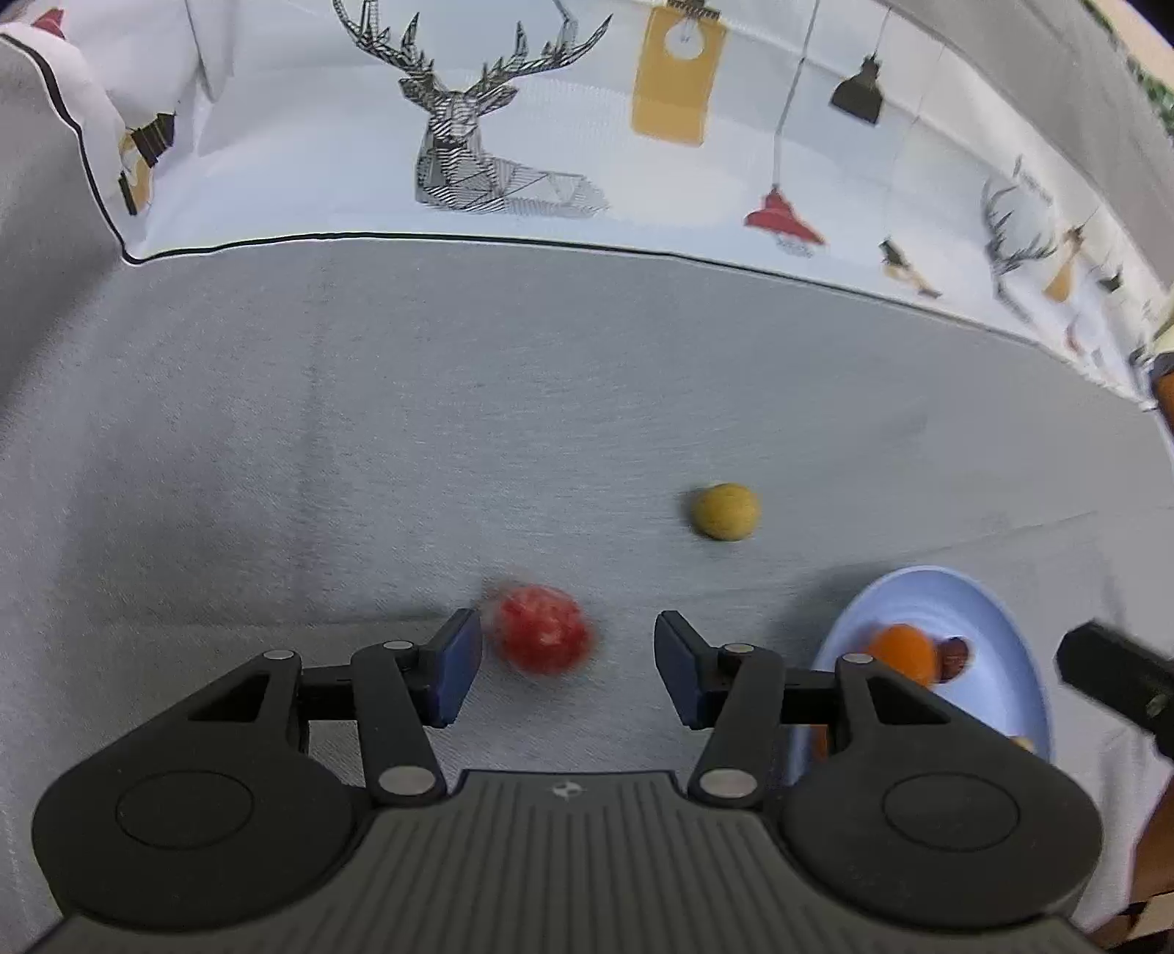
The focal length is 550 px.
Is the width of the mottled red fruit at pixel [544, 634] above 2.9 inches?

no

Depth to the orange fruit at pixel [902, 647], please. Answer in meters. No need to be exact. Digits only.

0.20

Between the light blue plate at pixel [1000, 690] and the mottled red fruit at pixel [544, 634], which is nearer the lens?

mottled red fruit

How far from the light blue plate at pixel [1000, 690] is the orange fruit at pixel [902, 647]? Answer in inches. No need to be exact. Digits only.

4

